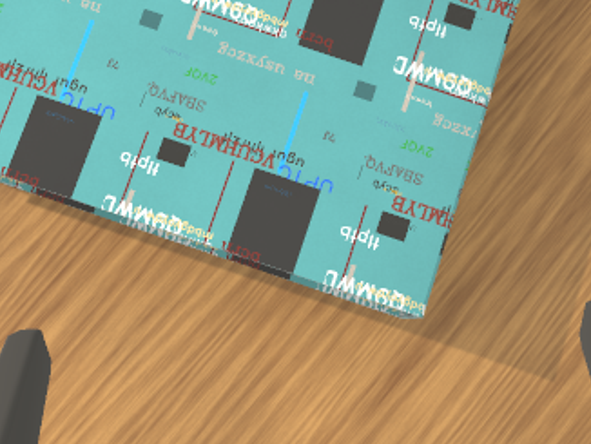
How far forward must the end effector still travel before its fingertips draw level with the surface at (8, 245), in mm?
~115 mm.

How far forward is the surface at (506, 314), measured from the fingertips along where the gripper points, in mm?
~100 mm.

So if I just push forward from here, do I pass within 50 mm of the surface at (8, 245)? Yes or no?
No.

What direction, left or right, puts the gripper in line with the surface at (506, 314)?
Right.

